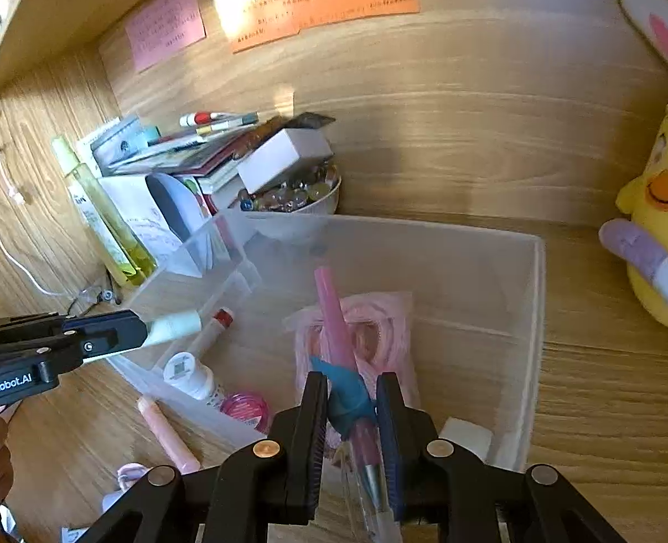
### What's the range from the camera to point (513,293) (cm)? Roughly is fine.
Approx. 20cm

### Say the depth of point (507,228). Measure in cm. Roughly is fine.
Approx. 31cm

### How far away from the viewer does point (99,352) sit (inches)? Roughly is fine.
Approx. 6in

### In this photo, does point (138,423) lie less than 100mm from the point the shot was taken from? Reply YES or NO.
NO

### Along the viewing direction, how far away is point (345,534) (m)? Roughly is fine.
Approx. 0.14m

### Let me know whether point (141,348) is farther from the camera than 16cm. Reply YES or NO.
YES

